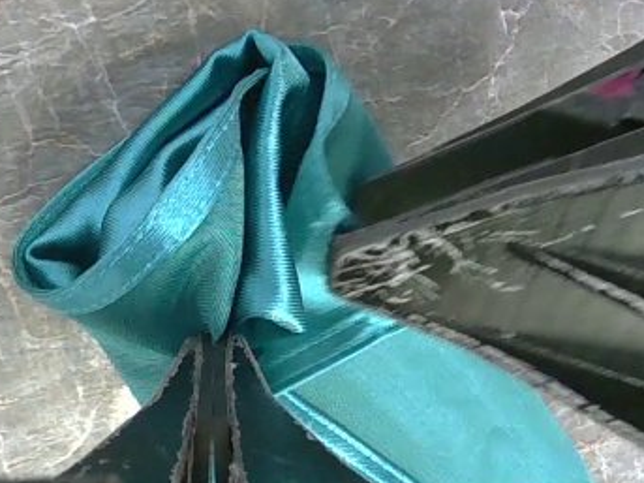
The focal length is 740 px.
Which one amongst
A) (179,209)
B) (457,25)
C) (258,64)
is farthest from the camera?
(457,25)

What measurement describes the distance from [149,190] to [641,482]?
0.242m

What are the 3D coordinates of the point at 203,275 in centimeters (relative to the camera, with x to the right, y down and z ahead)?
(-2.2, 0.6, 13.5)

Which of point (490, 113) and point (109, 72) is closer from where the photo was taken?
point (109, 72)

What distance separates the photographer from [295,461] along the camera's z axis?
3.38 inches

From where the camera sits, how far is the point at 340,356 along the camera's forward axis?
0.589 feet

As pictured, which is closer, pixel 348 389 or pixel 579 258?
pixel 579 258

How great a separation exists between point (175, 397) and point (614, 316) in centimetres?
7.9

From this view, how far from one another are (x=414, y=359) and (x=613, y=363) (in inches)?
2.57

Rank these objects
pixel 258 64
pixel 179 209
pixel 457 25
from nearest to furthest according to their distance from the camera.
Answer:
pixel 179 209 < pixel 258 64 < pixel 457 25

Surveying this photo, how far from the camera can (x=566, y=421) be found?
0.261 meters

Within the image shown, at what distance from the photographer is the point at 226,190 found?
135mm

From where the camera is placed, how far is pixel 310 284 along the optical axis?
0.156 metres

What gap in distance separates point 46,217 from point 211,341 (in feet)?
0.148

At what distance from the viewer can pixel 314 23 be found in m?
0.171

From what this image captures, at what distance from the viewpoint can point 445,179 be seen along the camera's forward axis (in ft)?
0.528

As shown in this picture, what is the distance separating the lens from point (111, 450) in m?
0.086

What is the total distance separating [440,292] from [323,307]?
30 millimetres

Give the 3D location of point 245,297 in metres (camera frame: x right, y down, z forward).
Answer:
(-0.015, 0.011, 0.139)

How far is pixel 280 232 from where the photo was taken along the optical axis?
5.53 inches

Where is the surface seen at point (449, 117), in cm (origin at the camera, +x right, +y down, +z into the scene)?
(3.2, -3.2, 19.7)

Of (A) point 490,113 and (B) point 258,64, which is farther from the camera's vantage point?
(A) point 490,113

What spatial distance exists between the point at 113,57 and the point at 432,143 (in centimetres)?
8.7
